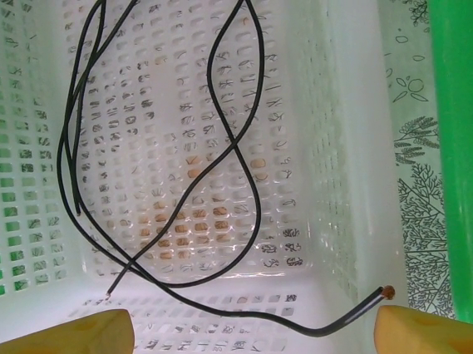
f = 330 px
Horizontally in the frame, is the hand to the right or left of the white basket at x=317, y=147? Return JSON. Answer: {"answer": "left"}
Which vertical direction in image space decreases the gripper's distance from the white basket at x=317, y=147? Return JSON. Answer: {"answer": "up"}
